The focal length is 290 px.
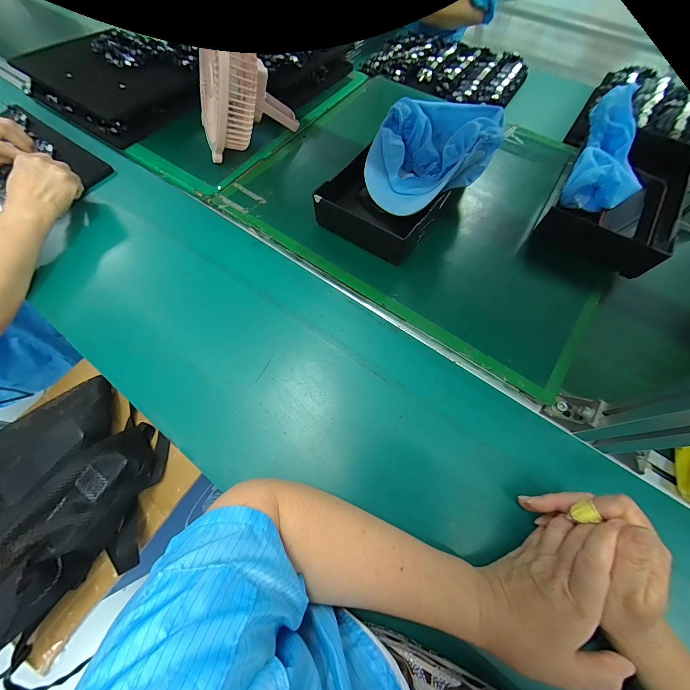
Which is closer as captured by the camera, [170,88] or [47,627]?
[47,627]

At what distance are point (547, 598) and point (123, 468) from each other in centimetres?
52.7

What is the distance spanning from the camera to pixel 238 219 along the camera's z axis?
0.492 meters

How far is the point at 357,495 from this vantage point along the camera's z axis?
13.51 inches

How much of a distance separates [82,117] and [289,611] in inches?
34.25

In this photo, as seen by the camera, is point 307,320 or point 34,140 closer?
point 307,320

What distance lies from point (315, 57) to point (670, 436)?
811mm

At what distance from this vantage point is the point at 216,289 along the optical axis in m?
0.453

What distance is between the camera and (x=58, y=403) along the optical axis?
1.682ft

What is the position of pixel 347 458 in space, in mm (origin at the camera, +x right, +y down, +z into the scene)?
(3, 138, 357)

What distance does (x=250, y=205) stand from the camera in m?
0.499

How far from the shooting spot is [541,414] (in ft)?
1.191

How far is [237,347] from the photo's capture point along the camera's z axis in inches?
16.39

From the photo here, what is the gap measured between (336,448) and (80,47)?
92.3 cm

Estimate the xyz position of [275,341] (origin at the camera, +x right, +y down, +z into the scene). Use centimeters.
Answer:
(-9.9, -0.5, 41.9)

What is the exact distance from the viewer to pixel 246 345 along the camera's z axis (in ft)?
1.368

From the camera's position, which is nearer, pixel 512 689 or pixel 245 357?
pixel 512 689

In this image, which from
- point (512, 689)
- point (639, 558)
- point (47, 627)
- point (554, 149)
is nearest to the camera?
point (639, 558)

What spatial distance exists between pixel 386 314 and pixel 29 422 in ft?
2.067

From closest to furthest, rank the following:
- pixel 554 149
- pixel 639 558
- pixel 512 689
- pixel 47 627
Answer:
1. pixel 639 558
2. pixel 512 689
3. pixel 47 627
4. pixel 554 149

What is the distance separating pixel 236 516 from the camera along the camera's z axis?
0.242 m

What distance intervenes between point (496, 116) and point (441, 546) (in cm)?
54.9

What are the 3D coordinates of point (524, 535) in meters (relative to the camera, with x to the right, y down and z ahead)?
(0.189, 0.201, 0.310)
